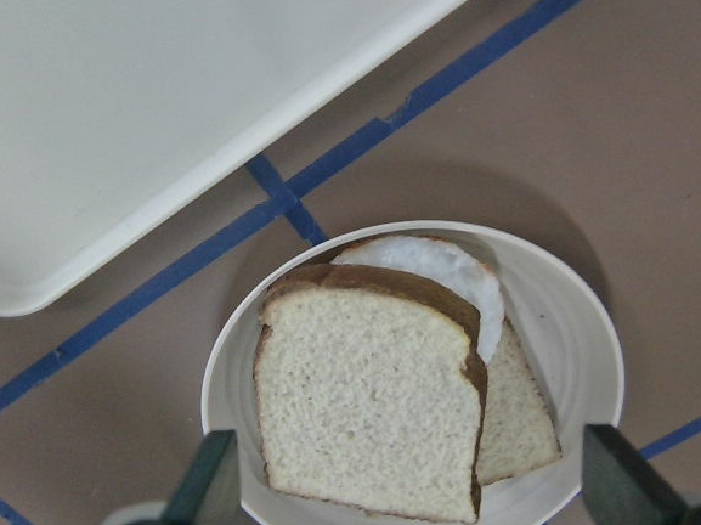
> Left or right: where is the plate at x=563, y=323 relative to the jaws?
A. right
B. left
A.
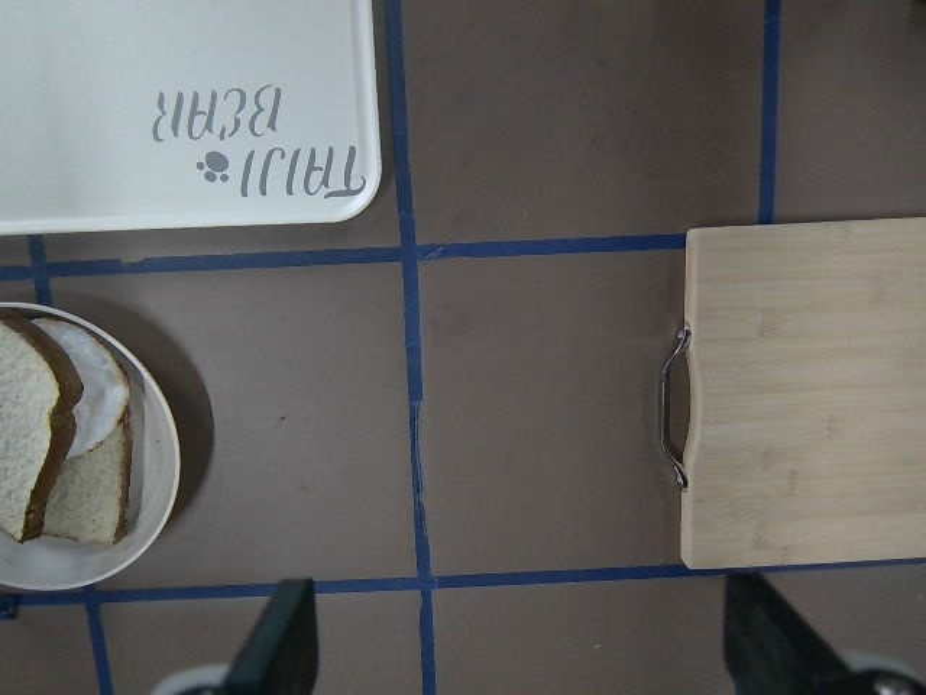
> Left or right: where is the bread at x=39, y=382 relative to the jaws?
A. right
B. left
B.
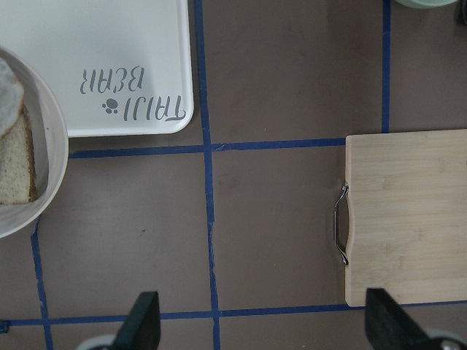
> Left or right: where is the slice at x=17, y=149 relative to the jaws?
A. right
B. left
B.
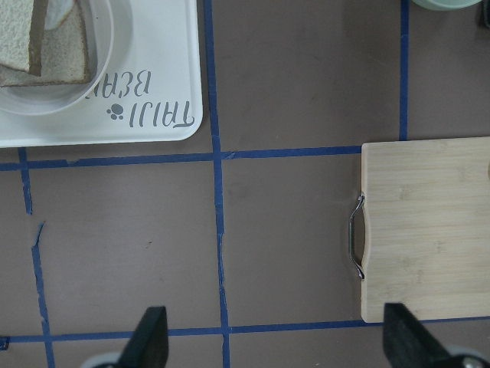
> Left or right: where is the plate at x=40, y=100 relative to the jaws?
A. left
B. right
A.
